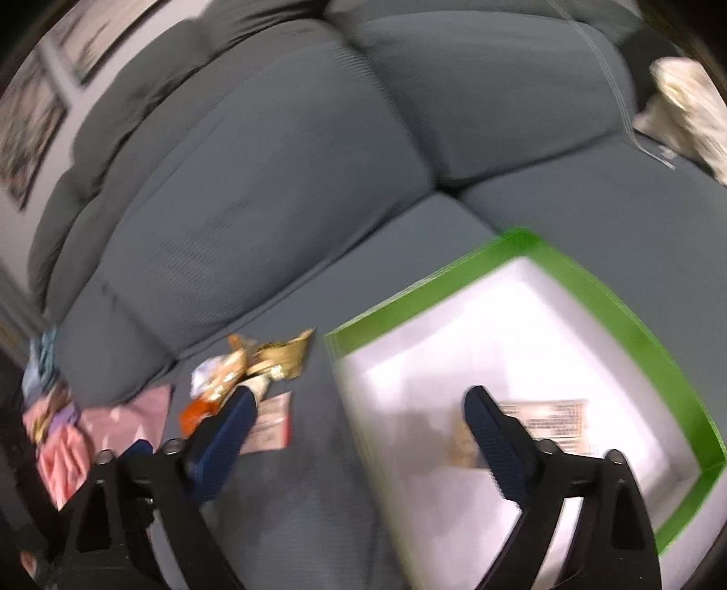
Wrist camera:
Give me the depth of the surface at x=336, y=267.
46.1cm
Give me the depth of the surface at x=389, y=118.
37.7cm
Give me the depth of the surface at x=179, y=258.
41.9cm
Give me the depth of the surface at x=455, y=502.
16.2cm
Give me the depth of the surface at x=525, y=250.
22.8cm
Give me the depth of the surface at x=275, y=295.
49.0cm
